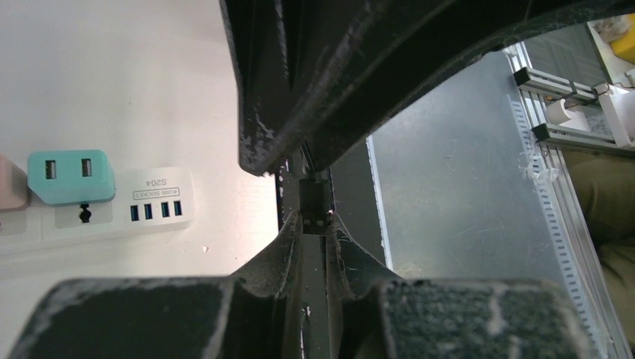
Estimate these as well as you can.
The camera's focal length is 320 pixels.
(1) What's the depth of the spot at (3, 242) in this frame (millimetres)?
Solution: Estimated at 210 mm.
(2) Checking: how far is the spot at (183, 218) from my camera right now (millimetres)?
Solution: 262 mm, roughly.
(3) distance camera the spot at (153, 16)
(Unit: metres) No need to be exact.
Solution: The spot at (153, 16) sits about 0.34 m away.
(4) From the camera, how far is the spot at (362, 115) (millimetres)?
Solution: Roughly 118 mm.
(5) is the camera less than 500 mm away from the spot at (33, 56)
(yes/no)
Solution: Yes
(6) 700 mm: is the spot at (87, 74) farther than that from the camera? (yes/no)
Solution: No
